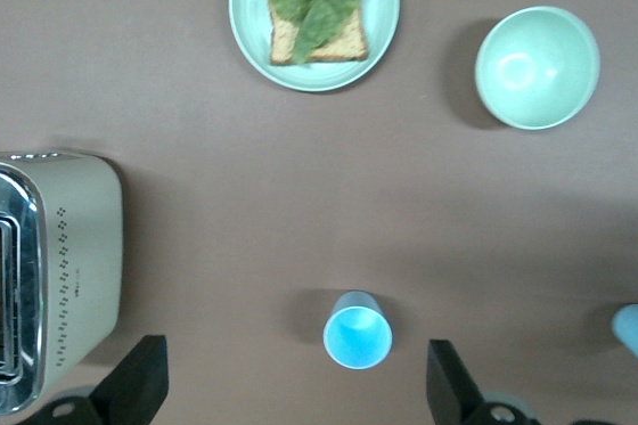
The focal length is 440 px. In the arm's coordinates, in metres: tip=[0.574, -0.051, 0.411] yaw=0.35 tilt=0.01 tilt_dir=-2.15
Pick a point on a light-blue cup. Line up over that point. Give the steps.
Light-blue cup: pixel (357, 334)
Going straight down, the gripper lands at: (320, 215)
Gap right in the image ≈ 0.045 m
Gap up in the image ≈ -0.156 m
Image right, in the arm's axes = (cos(yaw), sin(yaw)) = (cos(0.35), sin(0.35)) = (0.939, 0.343)
Image up, in the arm's axes = (-sin(yaw), cos(yaw)) = (-0.343, 0.939)
Move = gap right * image right + gap up * image up = 0.045 * (0.939, 0.343) + (-0.156) * (-0.343, 0.939) = (0.096, -0.131) m
Goal = tip + move = (0.574, -0.051) + (0.096, -0.131) = (0.670, -0.182) m
Distance to move = sqrt(0.096^2 + (-0.131)^2) = 0.162 m
Lined up already (within 0.02 m)? 0.162 >= 0.02, so no
